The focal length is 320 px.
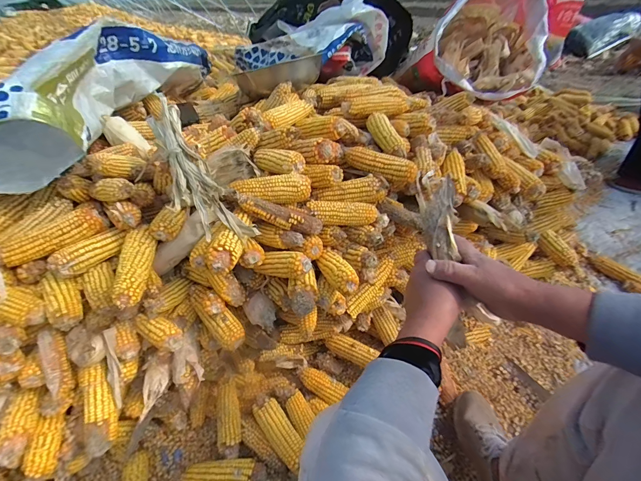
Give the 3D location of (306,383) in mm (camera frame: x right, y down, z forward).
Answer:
(-32, 335, 745)

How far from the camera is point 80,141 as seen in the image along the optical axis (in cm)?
54.0

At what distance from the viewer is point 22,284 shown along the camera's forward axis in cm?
57.5

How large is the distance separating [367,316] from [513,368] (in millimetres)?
403

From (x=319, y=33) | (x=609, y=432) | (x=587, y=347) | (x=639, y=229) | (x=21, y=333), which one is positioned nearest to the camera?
(x=587, y=347)

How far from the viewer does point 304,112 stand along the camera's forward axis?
77.0 cm

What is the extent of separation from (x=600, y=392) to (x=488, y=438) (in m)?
0.304

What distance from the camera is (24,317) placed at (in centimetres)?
51.8

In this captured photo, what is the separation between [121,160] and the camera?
2.054ft

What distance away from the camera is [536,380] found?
2.649 ft

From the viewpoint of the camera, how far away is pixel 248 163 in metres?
0.652

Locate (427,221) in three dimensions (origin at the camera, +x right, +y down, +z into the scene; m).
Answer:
(0.144, -0.026, 0.428)

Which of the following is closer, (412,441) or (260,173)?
(412,441)

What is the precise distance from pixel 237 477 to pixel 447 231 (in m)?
0.611

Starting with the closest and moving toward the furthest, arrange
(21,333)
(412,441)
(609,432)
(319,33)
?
(412,441) < (609,432) < (21,333) < (319,33)

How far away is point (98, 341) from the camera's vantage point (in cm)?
56.1

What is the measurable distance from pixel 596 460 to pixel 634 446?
1.78 inches

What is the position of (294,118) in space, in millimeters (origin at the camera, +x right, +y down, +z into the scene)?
(-61, -285, 744)

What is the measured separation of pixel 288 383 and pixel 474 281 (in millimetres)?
559

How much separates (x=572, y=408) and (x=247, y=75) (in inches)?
37.00

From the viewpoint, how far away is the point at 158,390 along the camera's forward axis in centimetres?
61.0

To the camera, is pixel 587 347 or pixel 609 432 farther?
pixel 609 432

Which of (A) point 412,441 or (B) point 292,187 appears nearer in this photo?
(A) point 412,441
